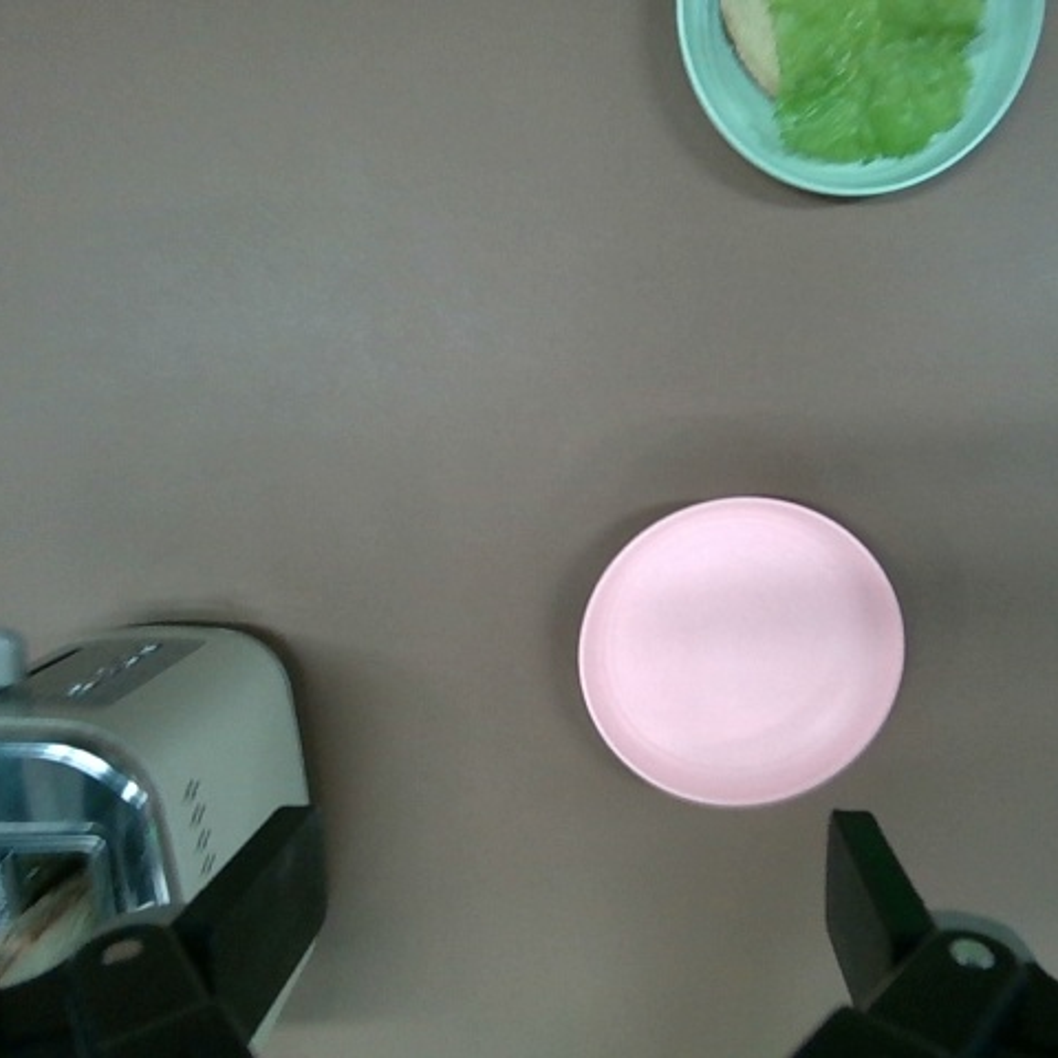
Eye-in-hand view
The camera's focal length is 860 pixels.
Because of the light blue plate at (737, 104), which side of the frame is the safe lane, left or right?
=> left
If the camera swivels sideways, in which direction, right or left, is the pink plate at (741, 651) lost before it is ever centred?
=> left
